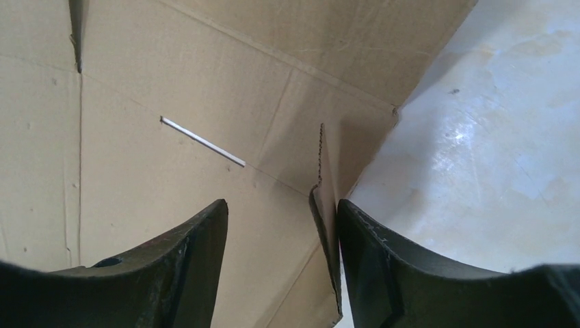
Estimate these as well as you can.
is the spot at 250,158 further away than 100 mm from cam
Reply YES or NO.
YES.
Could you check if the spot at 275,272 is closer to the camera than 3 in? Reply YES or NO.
NO.
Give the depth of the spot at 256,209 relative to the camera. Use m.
0.181 m, roughly.
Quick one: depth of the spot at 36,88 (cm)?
It's 20.4 cm away.
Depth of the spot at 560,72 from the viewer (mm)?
It's roughly 108 mm from the lens.
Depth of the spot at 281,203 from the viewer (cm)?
The spot at 281,203 sits about 17.3 cm away.
